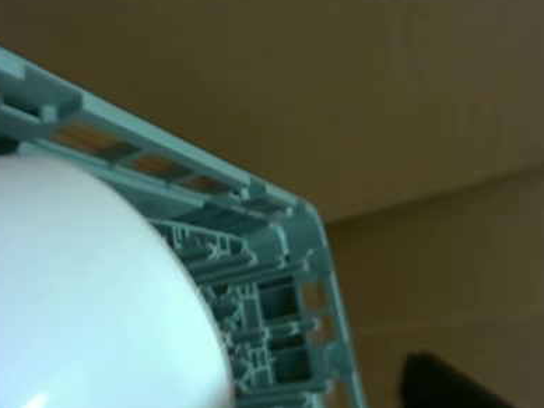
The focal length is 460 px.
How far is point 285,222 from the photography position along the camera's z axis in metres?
0.465

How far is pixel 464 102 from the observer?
443 mm

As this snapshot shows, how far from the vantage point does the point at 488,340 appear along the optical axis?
622 mm

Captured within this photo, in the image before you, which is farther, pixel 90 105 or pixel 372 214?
pixel 372 214

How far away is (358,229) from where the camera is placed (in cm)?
72.7

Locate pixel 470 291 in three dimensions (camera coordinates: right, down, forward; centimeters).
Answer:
(27.5, 12.2, 64.5)

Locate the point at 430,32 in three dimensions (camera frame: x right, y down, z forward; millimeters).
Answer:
(114, -124, 334)

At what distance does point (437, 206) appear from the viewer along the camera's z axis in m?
0.687

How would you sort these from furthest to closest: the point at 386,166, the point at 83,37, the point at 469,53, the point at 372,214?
the point at 372,214, the point at 386,166, the point at 469,53, the point at 83,37

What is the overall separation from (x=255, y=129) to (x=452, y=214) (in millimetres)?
388

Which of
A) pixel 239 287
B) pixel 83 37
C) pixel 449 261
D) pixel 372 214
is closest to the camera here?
pixel 83 37

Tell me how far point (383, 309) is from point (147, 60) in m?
0.523

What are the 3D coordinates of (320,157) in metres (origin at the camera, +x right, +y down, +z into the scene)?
(0.052, -0.051, 0.496)

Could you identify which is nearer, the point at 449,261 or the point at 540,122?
the point at 540,122

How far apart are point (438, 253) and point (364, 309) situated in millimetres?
137

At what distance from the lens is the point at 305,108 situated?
40.3 cm

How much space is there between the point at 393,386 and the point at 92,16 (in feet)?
1.997

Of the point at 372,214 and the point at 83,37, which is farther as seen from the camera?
the point at 372,214

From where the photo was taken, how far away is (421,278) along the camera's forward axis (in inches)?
26.53

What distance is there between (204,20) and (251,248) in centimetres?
25.7

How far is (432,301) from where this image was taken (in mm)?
661

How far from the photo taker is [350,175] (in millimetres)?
553

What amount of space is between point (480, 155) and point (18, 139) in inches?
20.23
